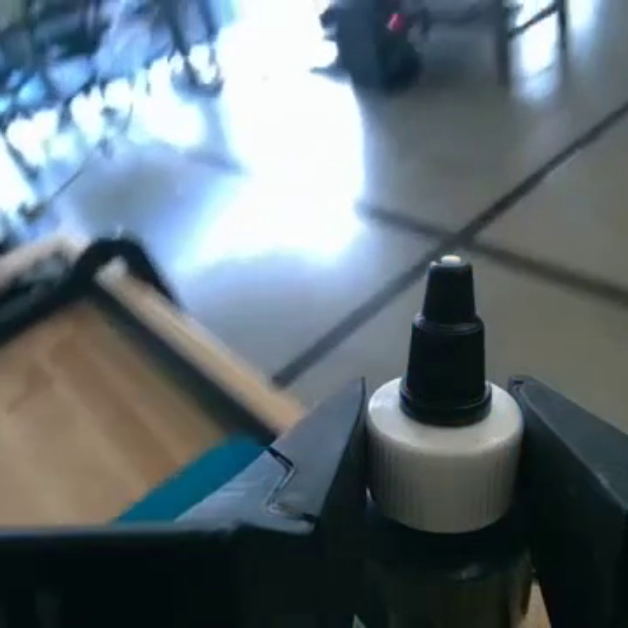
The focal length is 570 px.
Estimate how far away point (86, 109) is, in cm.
419.8
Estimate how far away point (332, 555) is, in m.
0.066
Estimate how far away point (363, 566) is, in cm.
9.1
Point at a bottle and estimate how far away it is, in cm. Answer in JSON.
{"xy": [445, 566], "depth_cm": 8.7}
